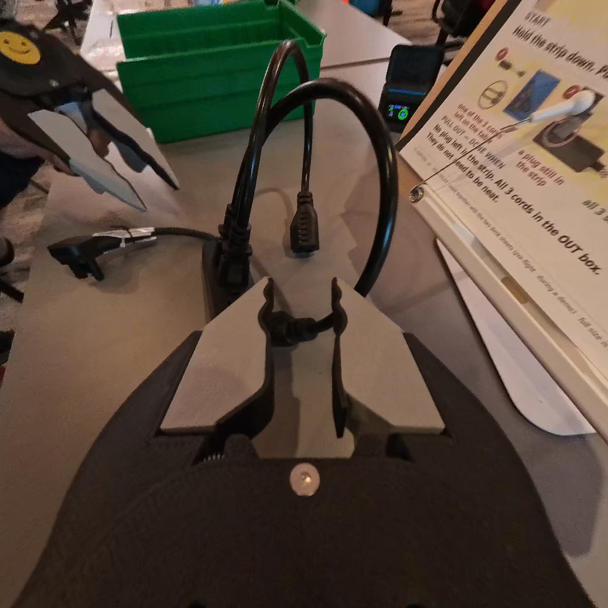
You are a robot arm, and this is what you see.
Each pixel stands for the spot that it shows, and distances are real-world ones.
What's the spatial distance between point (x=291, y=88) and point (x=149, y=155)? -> About 0.266 m.
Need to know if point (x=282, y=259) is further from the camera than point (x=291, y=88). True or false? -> False.
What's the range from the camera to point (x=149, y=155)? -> About 0.259 m.
